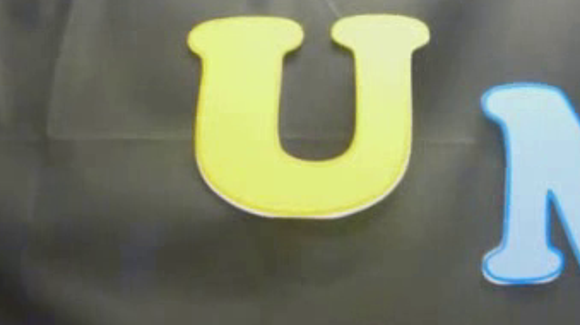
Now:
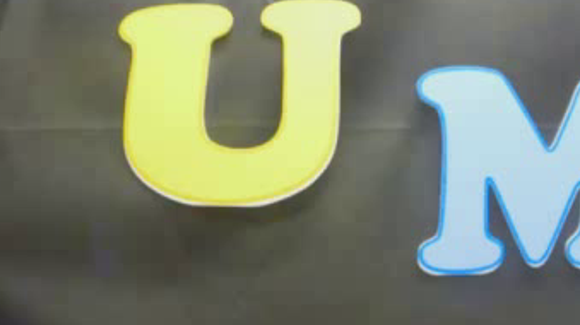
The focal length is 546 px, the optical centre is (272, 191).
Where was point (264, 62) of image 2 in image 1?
[335, 76]
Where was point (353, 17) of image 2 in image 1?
[422, 34]
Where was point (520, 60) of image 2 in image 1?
[577, 77]
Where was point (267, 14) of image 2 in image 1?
[338, 29]
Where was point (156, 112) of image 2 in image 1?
[229, 123]
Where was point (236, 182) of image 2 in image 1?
[311, 194]
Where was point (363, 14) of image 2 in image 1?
[431, 31]
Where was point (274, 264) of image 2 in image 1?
[347, 274]
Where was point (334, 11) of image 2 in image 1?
[404, 27]
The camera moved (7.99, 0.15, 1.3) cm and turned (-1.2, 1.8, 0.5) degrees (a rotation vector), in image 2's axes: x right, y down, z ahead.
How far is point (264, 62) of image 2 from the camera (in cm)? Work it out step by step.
Match in image 1: (335, 76)
Lens distortion: too large to triangulate
Depth ≈ 79.4 cm
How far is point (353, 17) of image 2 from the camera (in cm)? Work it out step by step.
Match in image 1: (422, 34)
Lens distortion: too large to triangulate
Depth ≈ 78.2 cm
